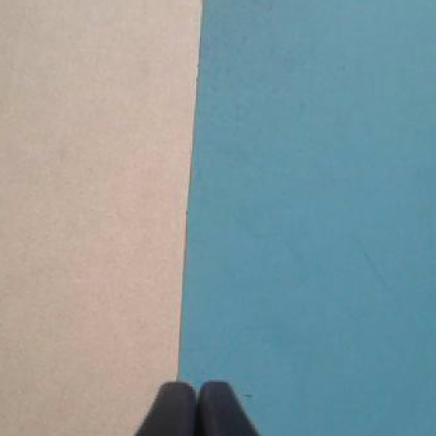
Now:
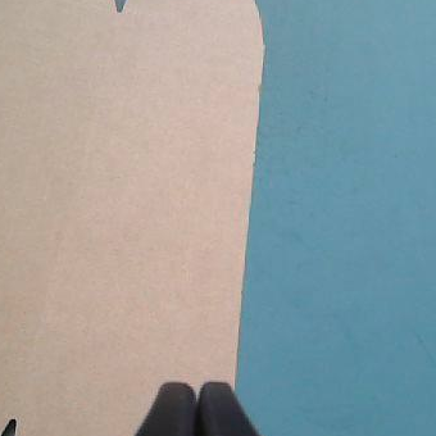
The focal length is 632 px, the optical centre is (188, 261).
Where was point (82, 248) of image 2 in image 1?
[16, 170]
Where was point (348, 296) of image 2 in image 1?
[295, 213]
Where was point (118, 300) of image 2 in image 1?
[57, 224]
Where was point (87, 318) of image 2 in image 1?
[25, 243]
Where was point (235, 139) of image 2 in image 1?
[177, 51]
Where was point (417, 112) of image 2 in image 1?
[366, 21]
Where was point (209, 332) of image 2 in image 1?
[154, 254]
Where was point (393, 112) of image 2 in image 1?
[341, 21]
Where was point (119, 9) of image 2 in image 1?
out of view
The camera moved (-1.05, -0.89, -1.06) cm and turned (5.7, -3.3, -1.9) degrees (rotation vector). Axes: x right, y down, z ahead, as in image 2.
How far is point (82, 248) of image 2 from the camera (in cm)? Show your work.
In image 1: (16, 170)
Lens distortion: small
Corrected for the turn = (16, 170) rotated by (-5.7, 3.3, 1.9) degrees = (58, 229)
Shift in x = 58 - 82 = -24 px
Pixels from centre = 58 - 188 = -130 px
Depth = (focal length * move right - pixels from centre * move ahead) / shift = (632 * (-1.05) - (-130) * (-1.06)) / (-24) = (-663.6 - 137.8) / (-24) = -801.4 / (-24) = 33.4 cm
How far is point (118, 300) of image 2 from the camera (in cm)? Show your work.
In image 1: (57, 224)
Lens distortion: small
Corrected for the turn = (57, 224) rotated by (-5.7, 3.3, 1.9) degrees = (95, 283)
Shift in x = 95 - 118 = -23 px
Pixels from centre = 95 - 188 = -93 px
Depth = (focal length * move right - pixels from centre * move ahead) / shift = (632 * (-1.05) - (-93) * (-1.06)) / (-23) = (-663.6 - 98.58) / (-23) = -762.18 / (-23) = 33.1 cm
